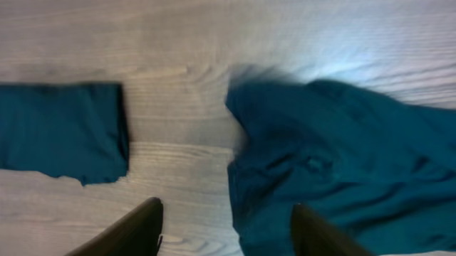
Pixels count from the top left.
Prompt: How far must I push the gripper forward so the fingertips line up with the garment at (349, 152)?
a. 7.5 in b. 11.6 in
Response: a. 7.5 in

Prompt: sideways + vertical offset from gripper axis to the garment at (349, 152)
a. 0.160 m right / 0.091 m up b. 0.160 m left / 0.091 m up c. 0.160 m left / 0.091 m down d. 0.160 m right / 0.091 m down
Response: d. 0.160 m right / 0.091 m down

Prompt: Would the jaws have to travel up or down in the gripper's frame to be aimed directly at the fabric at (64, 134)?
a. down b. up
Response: a. down

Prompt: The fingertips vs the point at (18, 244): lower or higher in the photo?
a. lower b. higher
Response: b. higher

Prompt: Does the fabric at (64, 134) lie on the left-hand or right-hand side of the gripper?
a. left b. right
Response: a. left

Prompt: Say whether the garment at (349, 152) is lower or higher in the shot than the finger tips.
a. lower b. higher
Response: b. higher

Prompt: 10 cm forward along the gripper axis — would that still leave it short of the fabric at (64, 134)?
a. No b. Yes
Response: b. Yes

